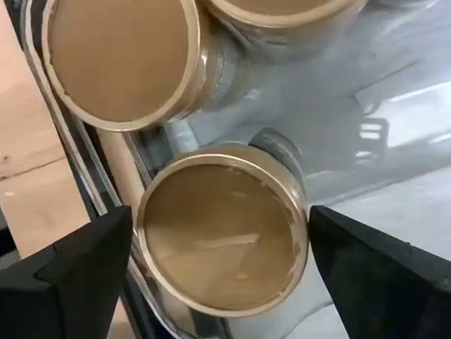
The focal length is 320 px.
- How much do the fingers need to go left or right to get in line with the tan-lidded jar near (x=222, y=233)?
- Left 0.001 metres.
